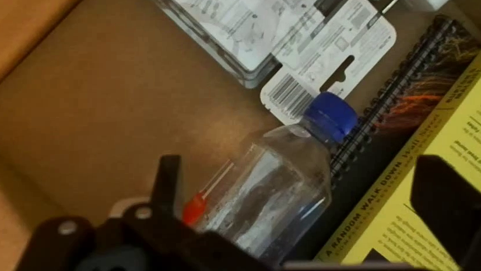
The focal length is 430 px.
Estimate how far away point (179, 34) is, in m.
0.30
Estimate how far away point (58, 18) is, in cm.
28.6
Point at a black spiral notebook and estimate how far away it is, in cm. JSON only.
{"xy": [447, 48], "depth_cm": 31.0}
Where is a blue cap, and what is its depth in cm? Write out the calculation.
Pixel: (330, 114)
Endpoints: (313, 101), (351, 130)
Apparent size = √((351 − 313)² + (130 − 101)²) = 48 px
Real size ≈ 2.9 cm
Depth = focal length × real size / apparent size = 430 × 2.9 / 48 = 26.0 cm
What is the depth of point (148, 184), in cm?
29.9
